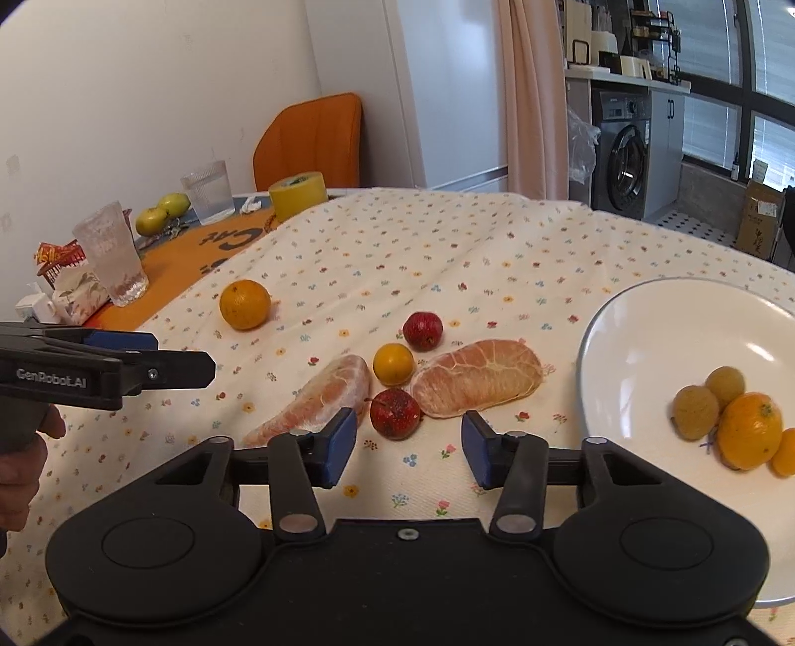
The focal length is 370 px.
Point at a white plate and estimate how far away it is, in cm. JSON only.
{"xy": [640, 343], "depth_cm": 18.4}
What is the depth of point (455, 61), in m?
0.797
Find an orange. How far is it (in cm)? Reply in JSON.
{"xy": [245, 303], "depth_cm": 27.1}
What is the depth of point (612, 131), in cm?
125.5
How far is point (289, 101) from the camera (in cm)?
109.1
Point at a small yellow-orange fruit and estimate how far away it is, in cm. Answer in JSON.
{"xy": [394, 363], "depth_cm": 21.1}
